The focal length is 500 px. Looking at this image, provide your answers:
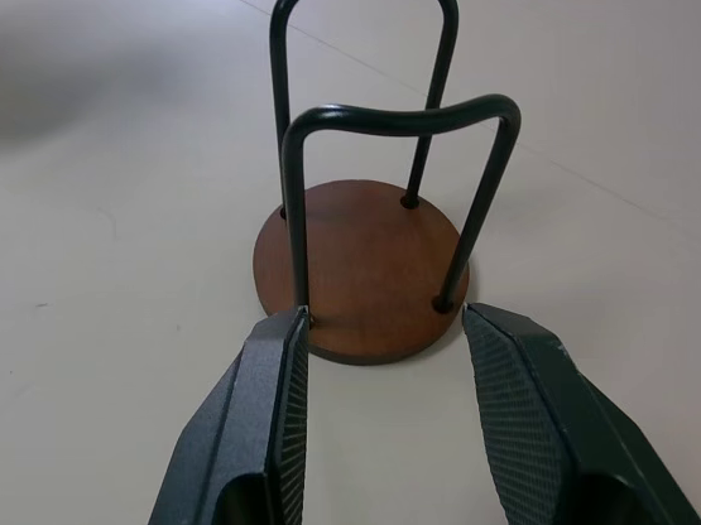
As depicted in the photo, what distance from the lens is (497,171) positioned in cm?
15.1

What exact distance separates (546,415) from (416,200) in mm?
189

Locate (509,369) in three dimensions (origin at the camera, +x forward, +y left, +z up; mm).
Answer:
(77, -24, -16)

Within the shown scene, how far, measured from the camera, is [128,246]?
226mm

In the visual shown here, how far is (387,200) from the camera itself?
0.832 ft

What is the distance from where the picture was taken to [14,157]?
0.26 metres

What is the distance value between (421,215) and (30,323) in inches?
7.22

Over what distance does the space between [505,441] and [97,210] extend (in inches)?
8.89

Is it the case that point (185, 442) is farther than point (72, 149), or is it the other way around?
point (72, 149)

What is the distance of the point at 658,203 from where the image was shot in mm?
274

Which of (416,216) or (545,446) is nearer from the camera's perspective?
(545,446)

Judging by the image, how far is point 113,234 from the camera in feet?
0.76

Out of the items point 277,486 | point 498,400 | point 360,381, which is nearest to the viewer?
point 277,486

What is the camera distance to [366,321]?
209mm

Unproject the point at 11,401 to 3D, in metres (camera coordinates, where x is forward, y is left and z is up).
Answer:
(0.188, 0.132, -0.055)

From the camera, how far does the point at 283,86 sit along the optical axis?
178mm

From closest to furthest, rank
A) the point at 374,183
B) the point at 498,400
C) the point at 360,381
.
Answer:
the point at 498,400, the point at 360,381, the point at 374,183

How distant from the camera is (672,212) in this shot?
0.27 metres

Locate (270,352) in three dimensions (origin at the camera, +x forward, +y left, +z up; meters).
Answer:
(0.075, 0.012, -0.014)

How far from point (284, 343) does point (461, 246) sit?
117mm

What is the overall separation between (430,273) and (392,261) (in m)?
0.02

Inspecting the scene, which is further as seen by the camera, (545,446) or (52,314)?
(52,314)
